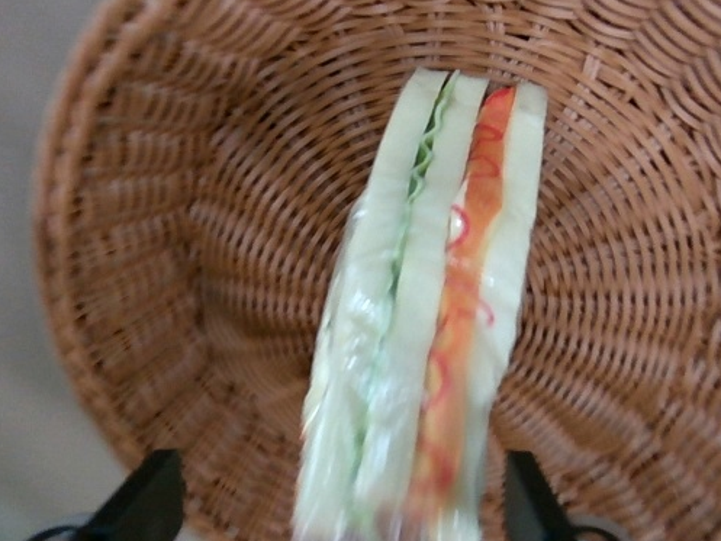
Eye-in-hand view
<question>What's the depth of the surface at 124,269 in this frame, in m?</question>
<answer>Roughly 0.228 meters.</answer>
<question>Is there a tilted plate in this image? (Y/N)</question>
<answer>N</answer>
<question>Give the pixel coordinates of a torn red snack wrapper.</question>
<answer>I can't tell, because I don't see any torn red snack wrapper.</answer>
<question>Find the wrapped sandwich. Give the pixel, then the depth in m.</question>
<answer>408,287, 0.149 meters</answer>
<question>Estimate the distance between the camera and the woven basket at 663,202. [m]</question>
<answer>I'd say 0.203 meters.</answer>
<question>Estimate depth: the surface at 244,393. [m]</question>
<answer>0.267 meters.</answer>
